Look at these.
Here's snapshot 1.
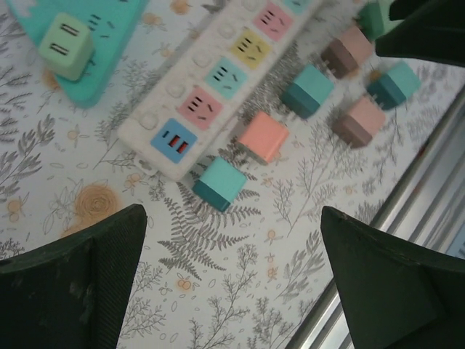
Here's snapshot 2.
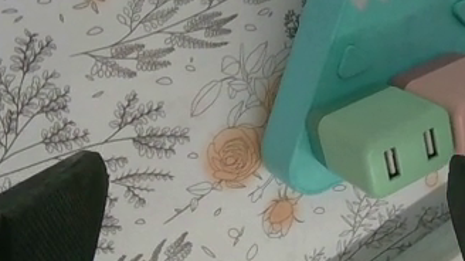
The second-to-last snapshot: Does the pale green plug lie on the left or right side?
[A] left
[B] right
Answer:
[A] left
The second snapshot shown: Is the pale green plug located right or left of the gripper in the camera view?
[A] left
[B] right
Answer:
[B] right
